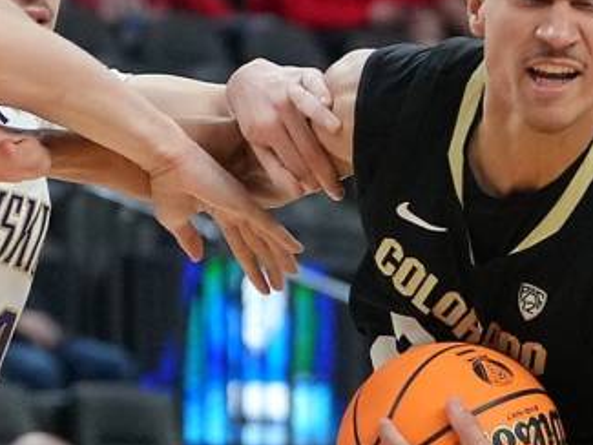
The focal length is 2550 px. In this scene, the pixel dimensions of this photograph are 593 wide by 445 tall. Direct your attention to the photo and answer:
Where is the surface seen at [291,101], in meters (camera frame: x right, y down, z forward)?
(-0.01, -0.25, 5.22)

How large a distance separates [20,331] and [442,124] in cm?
610

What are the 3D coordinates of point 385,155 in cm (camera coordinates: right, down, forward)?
(18, -13, 508)

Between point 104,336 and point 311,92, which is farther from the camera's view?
point 104,336

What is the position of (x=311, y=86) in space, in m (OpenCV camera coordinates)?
(0.03, -0.28, 5.24)

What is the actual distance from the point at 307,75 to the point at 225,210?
0.52 meters

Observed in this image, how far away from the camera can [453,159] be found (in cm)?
500

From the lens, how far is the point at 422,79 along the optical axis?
5.09 m

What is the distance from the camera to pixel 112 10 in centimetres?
1397

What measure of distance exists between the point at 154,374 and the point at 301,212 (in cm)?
122

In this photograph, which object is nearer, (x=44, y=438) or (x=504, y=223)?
(x=504, y=223)

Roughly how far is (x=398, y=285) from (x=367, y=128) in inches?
12.8

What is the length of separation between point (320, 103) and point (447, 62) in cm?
29

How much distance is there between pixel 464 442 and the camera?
4.50m

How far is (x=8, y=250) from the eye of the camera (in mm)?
4762

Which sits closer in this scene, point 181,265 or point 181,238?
point 181,238

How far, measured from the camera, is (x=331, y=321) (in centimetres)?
1091

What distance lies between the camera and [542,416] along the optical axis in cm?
469

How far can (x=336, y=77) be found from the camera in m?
5.29

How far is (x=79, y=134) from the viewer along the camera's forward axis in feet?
15.5

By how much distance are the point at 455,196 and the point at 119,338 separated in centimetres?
630
